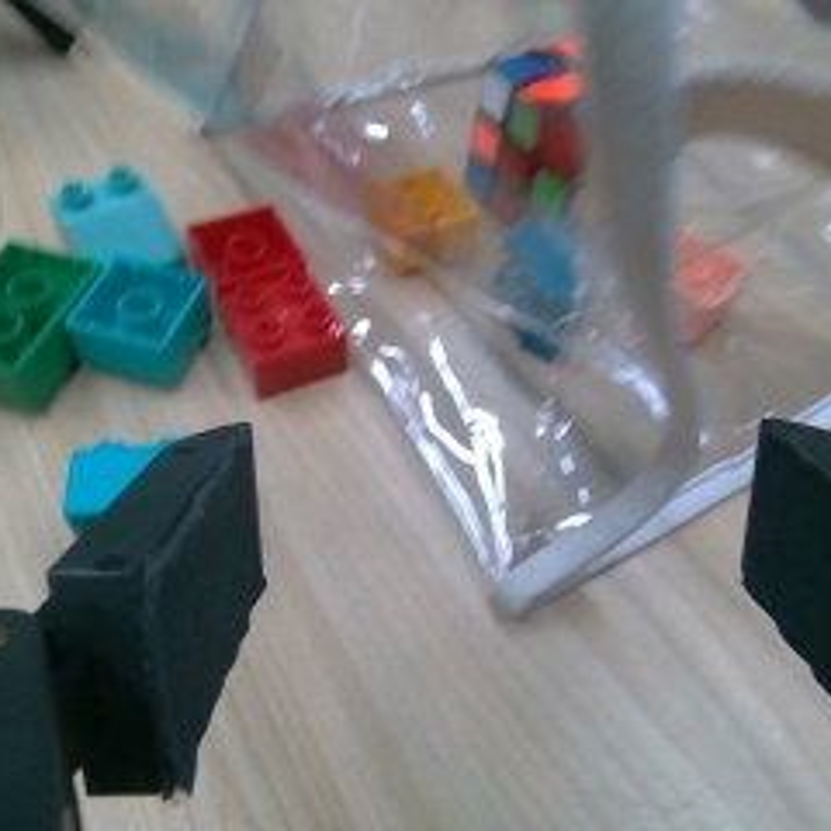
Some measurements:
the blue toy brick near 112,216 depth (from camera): 24.3 centimetres
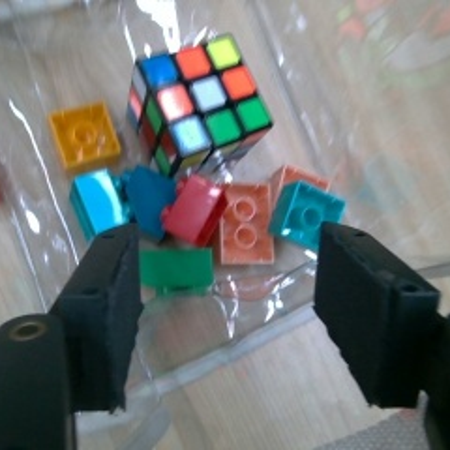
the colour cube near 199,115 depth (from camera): 20.2 centimetres
